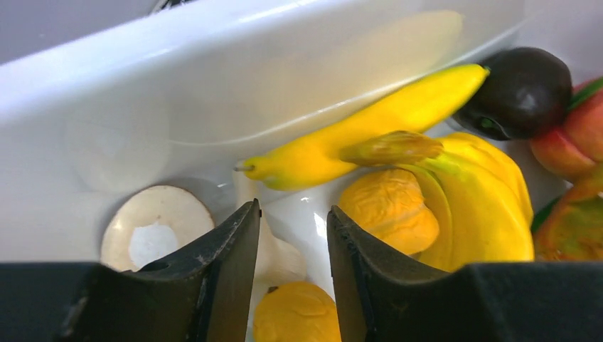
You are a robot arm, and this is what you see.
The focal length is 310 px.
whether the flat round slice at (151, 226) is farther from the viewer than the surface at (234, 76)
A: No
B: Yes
B
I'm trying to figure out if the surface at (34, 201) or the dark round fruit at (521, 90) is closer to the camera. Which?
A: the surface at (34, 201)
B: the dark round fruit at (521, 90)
A
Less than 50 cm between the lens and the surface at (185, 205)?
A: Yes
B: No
A
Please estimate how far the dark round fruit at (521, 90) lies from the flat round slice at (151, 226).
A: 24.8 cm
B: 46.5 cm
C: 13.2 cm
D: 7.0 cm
A
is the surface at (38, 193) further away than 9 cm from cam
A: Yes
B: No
A
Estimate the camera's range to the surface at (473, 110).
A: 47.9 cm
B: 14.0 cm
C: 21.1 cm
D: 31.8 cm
C
